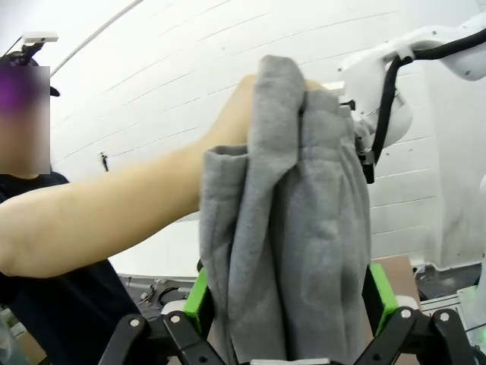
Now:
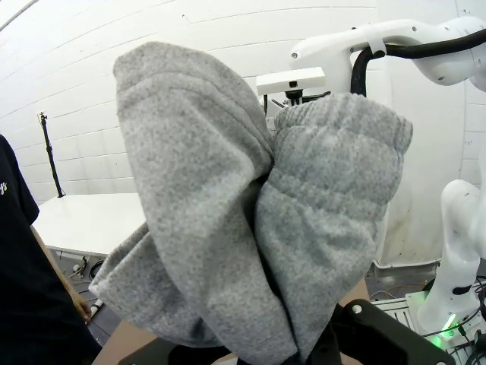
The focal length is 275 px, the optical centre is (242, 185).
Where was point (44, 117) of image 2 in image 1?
[104, 157]
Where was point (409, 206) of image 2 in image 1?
[462, 205]
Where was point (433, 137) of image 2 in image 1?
[475, 132]
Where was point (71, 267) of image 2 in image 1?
[139, 295]
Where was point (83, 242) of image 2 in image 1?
[152, 267]
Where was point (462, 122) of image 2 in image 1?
out of view
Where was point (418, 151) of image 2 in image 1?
[464, 148]
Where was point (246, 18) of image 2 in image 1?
[281, 43]
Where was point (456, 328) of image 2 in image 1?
out of view
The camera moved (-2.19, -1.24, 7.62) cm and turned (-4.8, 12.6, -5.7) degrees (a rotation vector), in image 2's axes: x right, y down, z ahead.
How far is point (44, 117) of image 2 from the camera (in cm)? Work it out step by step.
Match in image 1: (104, 157)
Lens distortion: too large to triangulate
Estimated depth ≈ 140.7 cm
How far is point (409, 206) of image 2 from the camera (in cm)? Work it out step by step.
Match in image 1: (462, 205)
Lens distortion: too large to triangulate
Estimated depth ≈ 156.5 cm
